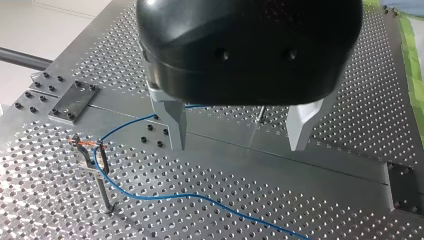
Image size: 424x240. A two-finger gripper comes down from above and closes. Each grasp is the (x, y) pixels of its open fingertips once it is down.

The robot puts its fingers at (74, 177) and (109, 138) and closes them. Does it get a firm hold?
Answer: Yes

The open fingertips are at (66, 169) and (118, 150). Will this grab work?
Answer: Yes

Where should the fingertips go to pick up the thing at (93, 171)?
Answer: [[83, 169], [105, 145]]

